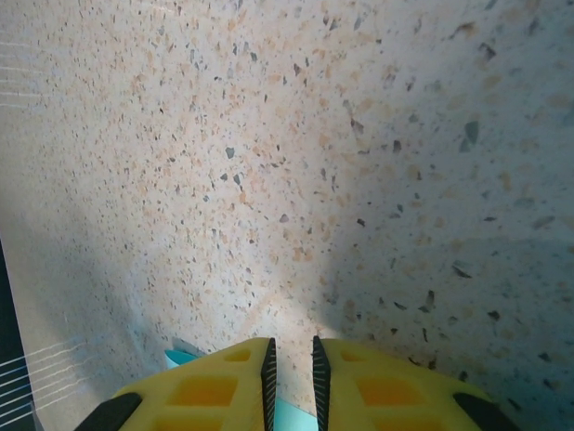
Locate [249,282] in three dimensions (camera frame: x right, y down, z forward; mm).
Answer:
(-13, 22, 121)

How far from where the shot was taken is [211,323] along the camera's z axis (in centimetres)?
14.4

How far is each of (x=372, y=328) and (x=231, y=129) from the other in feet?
0.233

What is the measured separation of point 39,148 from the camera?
29.1 cm

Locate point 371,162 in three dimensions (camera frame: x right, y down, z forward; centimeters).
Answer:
(1.9, -1.2, 8.1)

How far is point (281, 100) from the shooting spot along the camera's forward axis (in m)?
0.096

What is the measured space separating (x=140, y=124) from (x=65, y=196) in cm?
14.4

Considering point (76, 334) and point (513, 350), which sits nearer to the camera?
point (513, 350)

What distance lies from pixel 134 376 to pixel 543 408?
8.76 inches

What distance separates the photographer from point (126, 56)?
15.6cm

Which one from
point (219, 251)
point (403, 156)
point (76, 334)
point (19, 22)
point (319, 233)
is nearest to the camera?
point (403, 156)

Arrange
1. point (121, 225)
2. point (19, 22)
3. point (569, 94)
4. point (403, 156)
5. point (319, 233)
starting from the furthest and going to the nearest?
1. point (19, 22)
2. point (121, 225)
3. point (319, 233)
4. point (403, 156)
5. point (569, 94)

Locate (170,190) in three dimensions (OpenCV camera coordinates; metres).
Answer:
(-0.047, -0.010, 0.148)

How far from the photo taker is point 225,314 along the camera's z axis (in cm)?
13.5

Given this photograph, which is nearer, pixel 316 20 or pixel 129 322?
pixel 316 20

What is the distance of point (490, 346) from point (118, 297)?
0.676 feet

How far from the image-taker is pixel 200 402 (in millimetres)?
71

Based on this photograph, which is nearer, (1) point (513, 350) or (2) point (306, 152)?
(1) point (513, 350)

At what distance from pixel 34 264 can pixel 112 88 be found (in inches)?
12.44

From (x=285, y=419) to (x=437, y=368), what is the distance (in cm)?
6.4

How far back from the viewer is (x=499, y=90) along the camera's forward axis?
2.40 inches

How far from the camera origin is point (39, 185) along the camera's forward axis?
31.4cm

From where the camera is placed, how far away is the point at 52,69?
0.762ft
